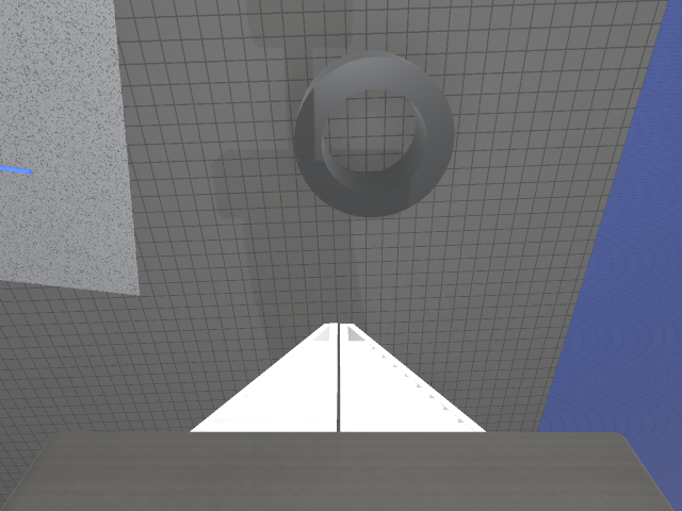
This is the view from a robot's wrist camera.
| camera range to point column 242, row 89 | 33.4 cm |
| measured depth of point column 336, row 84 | 28.9 cm |
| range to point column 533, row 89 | 34.0 cm |
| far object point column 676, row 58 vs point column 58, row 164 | point column 676, row 58 |
